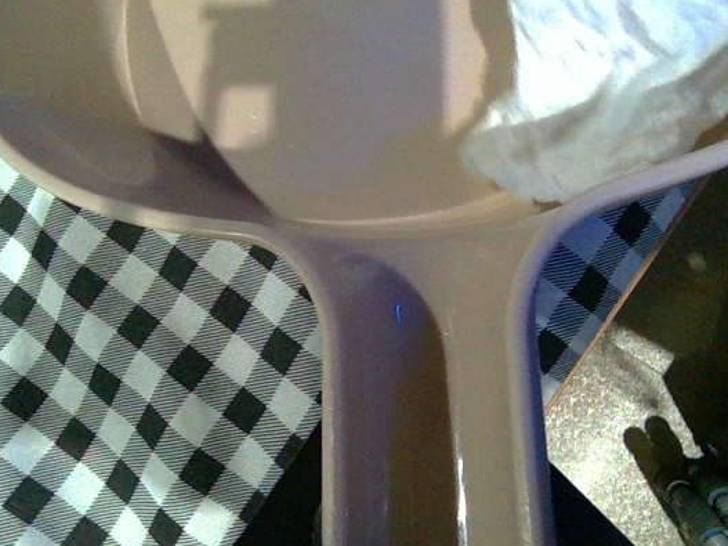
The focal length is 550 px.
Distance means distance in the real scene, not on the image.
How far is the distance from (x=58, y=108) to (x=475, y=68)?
0.115 metres

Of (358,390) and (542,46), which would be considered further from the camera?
(542,46)

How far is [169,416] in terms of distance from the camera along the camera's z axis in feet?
0.503

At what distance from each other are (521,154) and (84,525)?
0.161 metres

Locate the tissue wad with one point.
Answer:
(619, 65)

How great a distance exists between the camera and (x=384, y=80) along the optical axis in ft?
0.530

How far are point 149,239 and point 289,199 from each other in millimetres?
42

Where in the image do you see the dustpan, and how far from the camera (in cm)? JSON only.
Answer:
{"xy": [336, 114], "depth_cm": 16.4}

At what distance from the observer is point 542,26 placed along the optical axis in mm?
143

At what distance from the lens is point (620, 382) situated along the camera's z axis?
23.20 inches

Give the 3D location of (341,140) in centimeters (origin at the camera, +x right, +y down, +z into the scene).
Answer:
(-0.6, -3.8, 16.2)

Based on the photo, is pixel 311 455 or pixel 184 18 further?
pixel 184 18

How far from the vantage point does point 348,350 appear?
0.079 meters

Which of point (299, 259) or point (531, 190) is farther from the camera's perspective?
point (531, 190)

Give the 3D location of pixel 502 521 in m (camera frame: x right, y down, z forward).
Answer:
(0.018, 0.032, 0.070)

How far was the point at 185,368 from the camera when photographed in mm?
154

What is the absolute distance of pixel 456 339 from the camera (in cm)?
8.6

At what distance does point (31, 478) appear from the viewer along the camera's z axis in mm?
157
